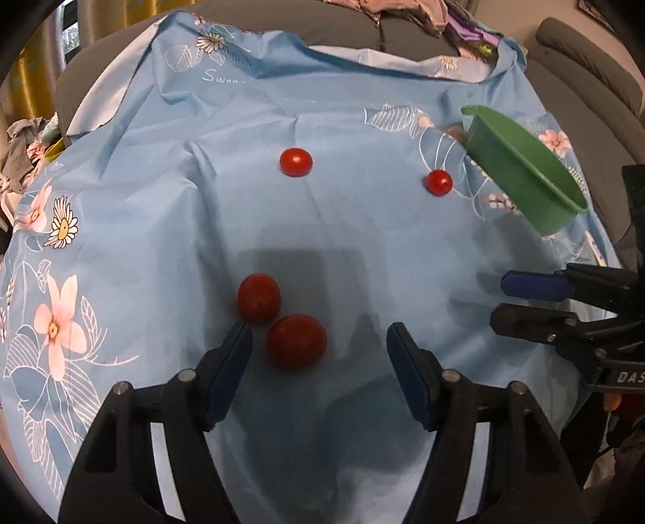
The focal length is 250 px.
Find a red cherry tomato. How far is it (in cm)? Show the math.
Position in the image: (296, 341)
Endpoints: (268, 351), (325, 332)
Apparent size = √((325 - 268)² + (351 - 332)²) = 60 px
Physical size ≈ 3.1 cm
Distance = focal length · physical size / apparent size = 250 · 3.1 / 60 = 12.9 cm
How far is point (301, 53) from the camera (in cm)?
35.8
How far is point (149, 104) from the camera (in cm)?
26.2
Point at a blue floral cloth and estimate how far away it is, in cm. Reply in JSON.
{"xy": [140, 235], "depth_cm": 15.2}
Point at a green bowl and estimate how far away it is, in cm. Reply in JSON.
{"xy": [520, 164], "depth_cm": 16.9}
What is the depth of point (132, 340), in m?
0.12
